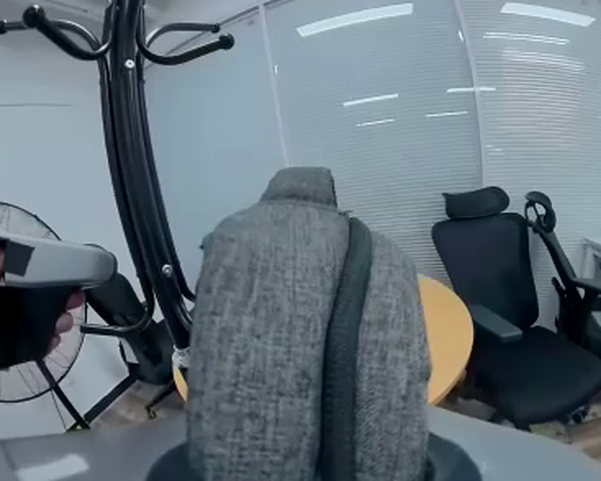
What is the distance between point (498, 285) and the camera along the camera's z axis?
2.857 ft

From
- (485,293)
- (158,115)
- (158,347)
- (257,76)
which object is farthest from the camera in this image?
(158,115)

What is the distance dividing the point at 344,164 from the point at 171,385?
1676mm

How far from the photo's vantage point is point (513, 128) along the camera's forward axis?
3.112 ft

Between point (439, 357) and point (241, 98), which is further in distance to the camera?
point (241, 98)

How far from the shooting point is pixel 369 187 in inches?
49.91

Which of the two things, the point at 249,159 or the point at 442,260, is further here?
the point at 249,159

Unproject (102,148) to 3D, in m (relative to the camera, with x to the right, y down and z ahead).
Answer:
(-1.361, -0.664, 1.448)

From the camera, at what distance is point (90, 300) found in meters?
1.01

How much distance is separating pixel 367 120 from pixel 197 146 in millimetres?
1066

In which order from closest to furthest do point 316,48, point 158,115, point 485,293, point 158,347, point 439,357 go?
1. point 439,357
2. point 485,293
3. point 158,347
4. point 316,48
5. point 158,115

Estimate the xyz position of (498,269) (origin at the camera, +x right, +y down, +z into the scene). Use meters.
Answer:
(0.869, 0.106, 0.891)

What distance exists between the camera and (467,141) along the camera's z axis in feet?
3.44

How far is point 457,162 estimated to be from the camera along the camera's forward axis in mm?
1088

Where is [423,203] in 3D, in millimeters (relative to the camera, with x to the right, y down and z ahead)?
(629, -202, 1190)

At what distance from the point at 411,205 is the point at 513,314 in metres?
0.72

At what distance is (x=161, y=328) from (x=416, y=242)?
4.497 ft

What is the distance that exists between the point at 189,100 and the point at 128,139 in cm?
159.0

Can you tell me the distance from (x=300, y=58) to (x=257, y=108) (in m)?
0.37

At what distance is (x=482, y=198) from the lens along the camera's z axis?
987 millimetres

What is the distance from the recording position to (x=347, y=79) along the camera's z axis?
3.854ft

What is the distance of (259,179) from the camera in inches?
57.35

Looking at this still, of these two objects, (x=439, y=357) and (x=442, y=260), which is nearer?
(x=439, y=357)
